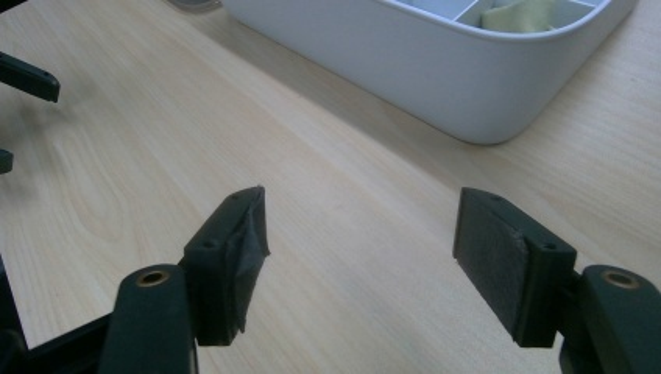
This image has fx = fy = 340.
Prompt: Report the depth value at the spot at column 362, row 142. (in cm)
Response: 21.9 cm

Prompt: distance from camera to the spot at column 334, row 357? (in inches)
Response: 6.1 in

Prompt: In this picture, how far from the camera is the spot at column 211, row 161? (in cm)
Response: 23.2 cm

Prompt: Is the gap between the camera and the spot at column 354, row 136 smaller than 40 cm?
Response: yes

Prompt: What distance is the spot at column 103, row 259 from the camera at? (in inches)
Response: 8.0 in

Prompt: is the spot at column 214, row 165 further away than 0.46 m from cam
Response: no

